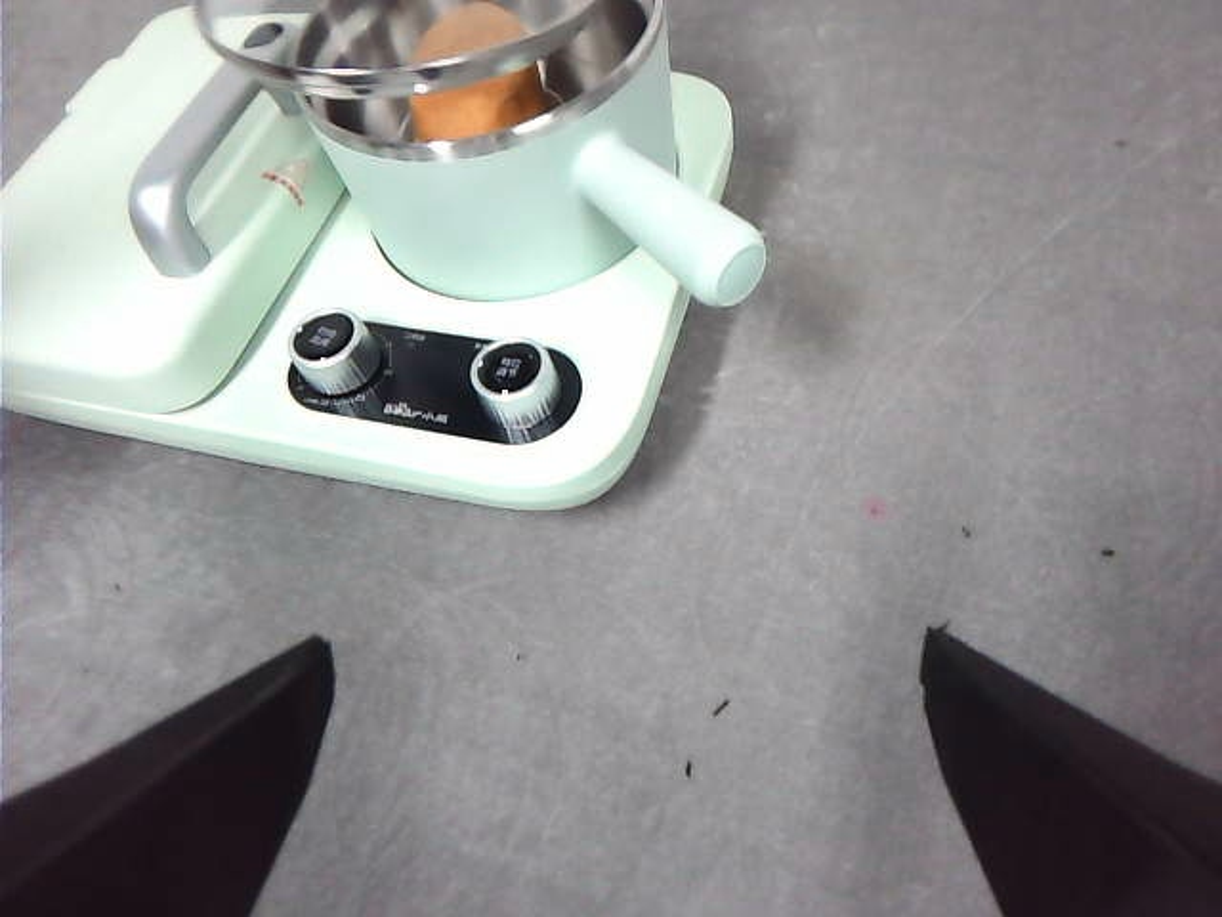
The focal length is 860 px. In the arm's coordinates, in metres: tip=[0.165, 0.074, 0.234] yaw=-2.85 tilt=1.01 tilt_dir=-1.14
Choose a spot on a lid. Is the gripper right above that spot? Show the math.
Lid: at (358, 48)
Spot straight below the gripper: (759, 904)
Offset right in the image ≈ -0.131 m
Offset up in the image ≈ 0.310 m
Image right, in the arm's axes = (cos(yaw), sin(yaw)) = (cos(-2.85), sin(-2.85)) = (-0.958, -0.287)
Image up, in the arm's axes = (-sin(yaw), cos(yaw)) = (0.287, -0.958)
Move = offset right * image right + offset up * image up = -0.131 * (-0.958, -0.287) + 0.310 * (0.287, -0.958) = (0.214, -0.259) m
Target = tip + move = (0.165, 0.074) + (0.214, -0.259) = (0.379, -0.185) m
Distance to move = sqrt(0.214^2 + (-0.259)^2) = 0.336 m
Lined up (within 0.02 m)? 0.336 >= 0.02, so no
